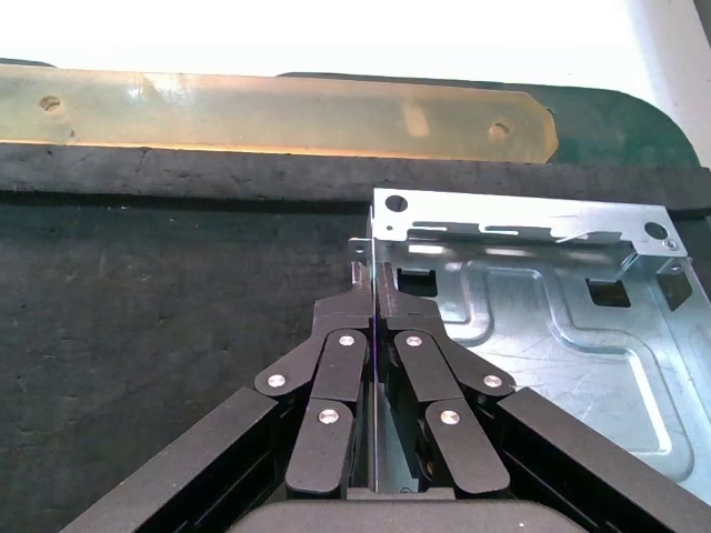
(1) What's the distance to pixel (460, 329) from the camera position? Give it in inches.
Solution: 7
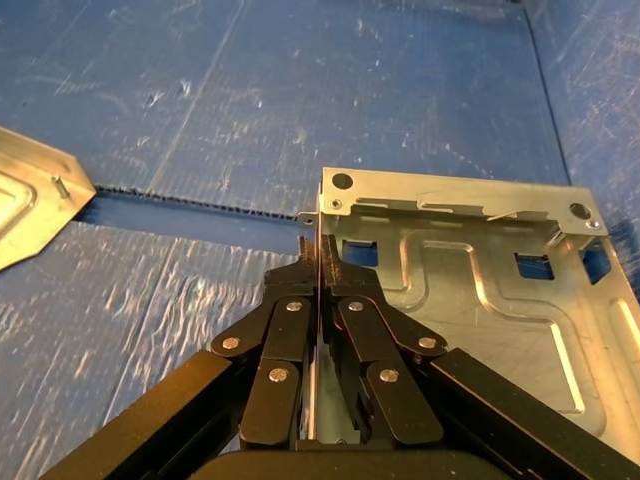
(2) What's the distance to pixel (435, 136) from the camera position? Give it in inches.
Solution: 11
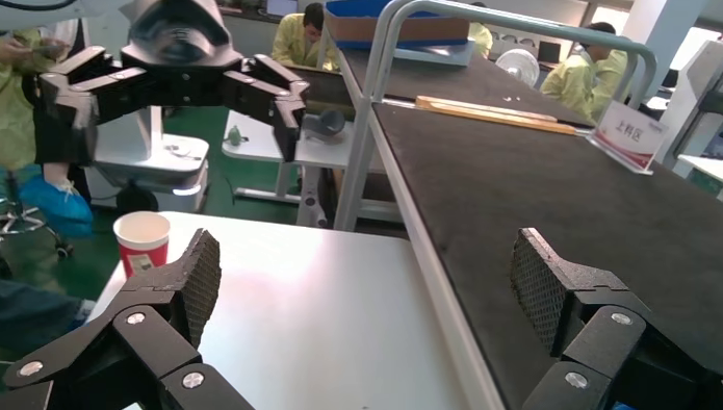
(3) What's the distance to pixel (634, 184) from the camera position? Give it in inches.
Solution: 35
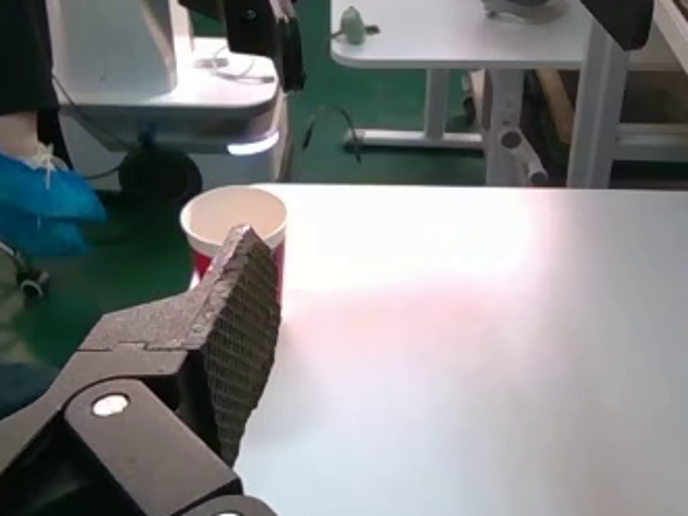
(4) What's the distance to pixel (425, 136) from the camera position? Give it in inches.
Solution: 91
